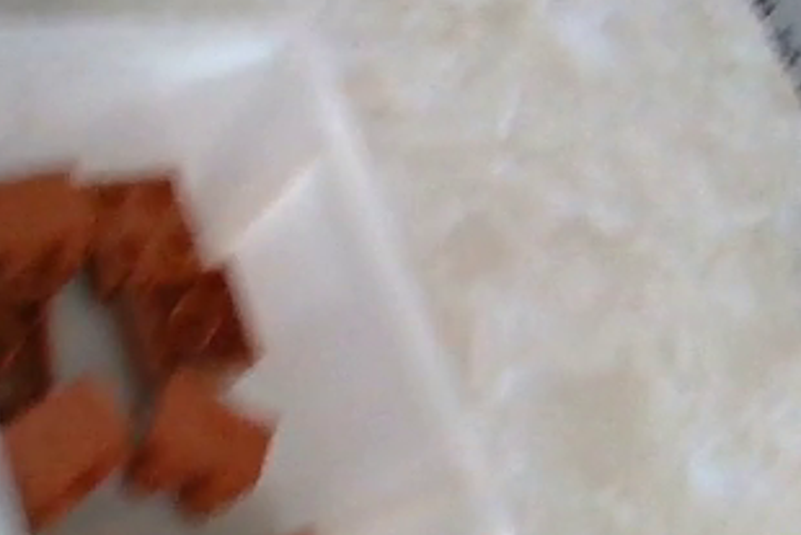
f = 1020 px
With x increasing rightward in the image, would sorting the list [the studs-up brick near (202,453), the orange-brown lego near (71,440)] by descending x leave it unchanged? Yes
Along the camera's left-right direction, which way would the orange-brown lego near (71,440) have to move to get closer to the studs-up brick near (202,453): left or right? Right
